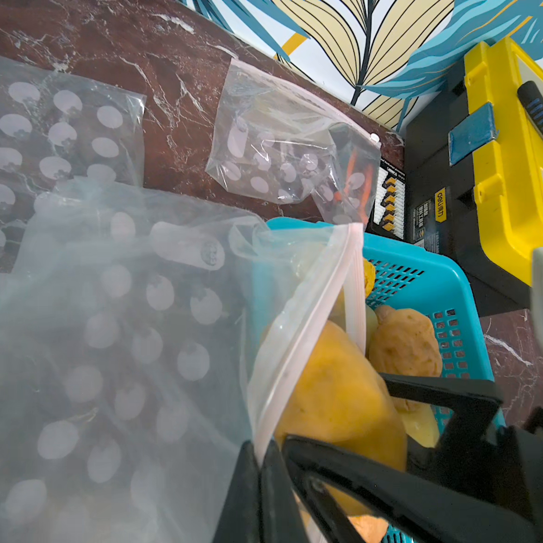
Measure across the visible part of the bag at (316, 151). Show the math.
Real size ≈ 24.7 cm
Endpoints: (215, 120), (378, 170)
Apparent size = sqrt((378 - 215)^2 + (170 - 120)^2) = 170 px
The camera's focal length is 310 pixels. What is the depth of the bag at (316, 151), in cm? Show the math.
Depth = focal length * real size / apparent size = 310 * 24.7 / 170 = 45.0 cm
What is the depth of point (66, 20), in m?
0.35
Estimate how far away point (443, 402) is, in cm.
15.4
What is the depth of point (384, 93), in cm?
56.3
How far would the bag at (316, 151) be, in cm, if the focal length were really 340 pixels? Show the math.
Depth = focal length * real size / apparent size = 340 * 24.7 / 170 = 49.4 cm
